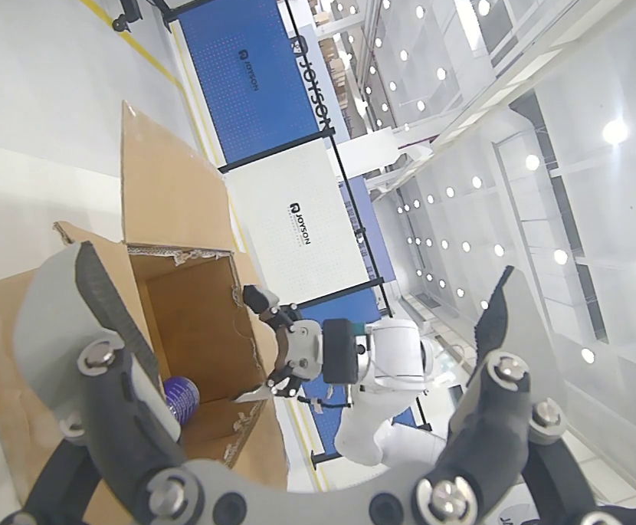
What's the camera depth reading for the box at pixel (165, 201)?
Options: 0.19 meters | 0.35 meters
0.35 meters
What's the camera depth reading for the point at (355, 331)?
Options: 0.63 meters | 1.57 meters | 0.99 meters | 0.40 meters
0.40 meters
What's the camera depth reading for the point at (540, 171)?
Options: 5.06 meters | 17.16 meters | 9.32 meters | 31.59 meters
5.06 meters
